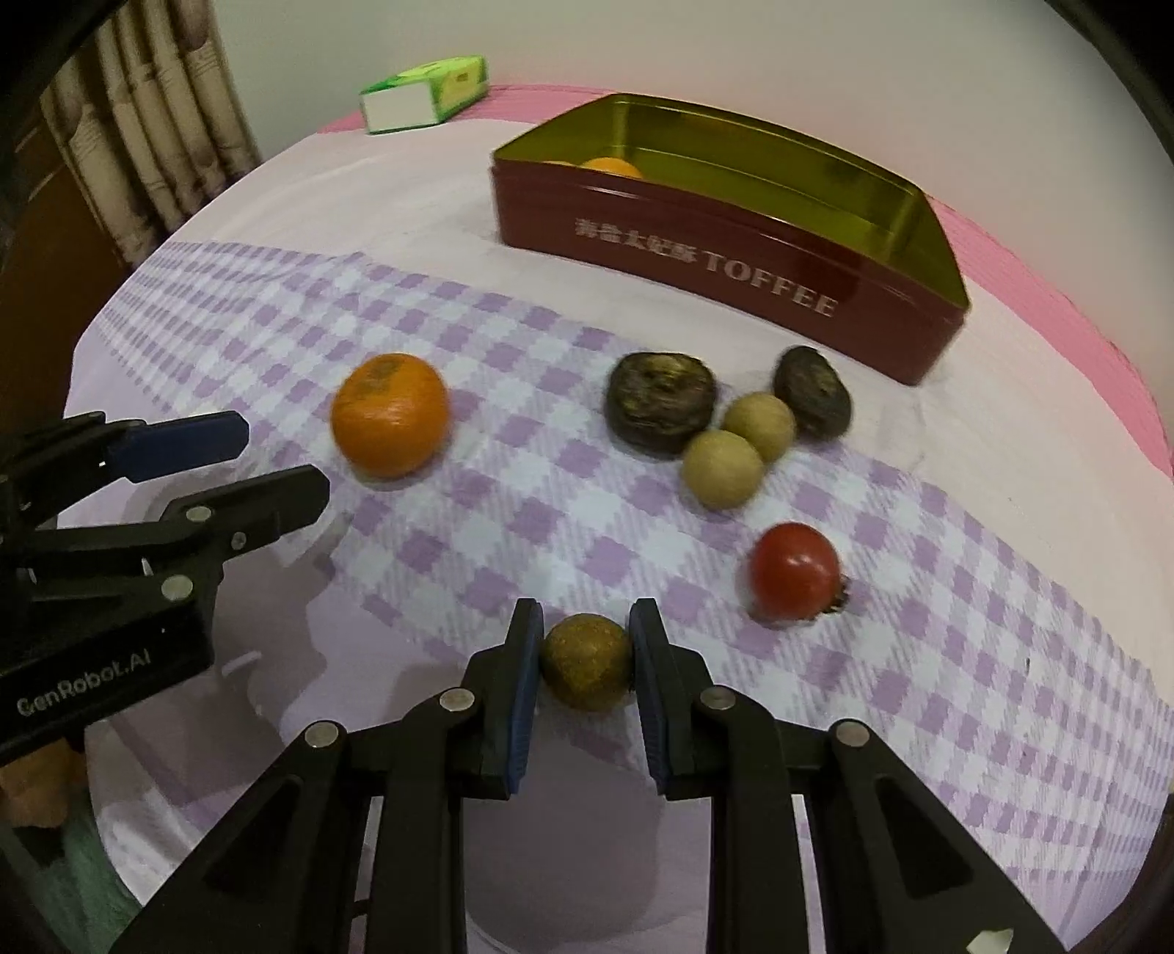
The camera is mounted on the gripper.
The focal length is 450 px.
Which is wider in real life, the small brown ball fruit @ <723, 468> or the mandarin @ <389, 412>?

the mandarin

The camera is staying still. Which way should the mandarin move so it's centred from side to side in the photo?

right

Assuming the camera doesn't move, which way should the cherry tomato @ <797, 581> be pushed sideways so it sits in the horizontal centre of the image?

left

